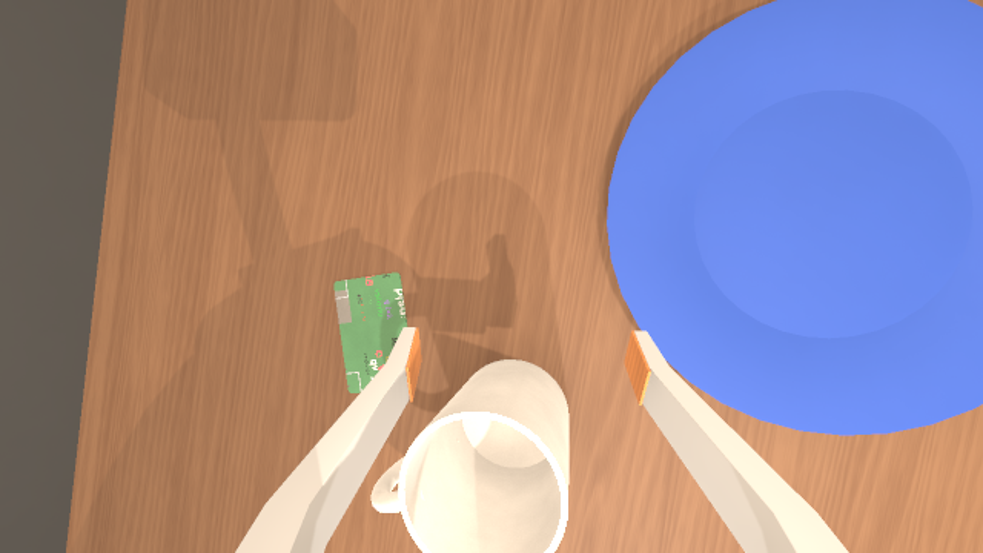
### In which direction and by how much should the end effector translate sideways to align with the plate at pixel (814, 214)? A rough figure will do. Write numbers in words.
right: nineteen centimetres

### Which way, and how far, should the hand shift sideways to be centered on the card? A rough figure will do. Write numbers in words.
left: ten centimetres

### how far sideways is the spot at pixel (687, 344) from the tool tip
A rough figure will do. Write numbers in words.
right: eleven centimetres

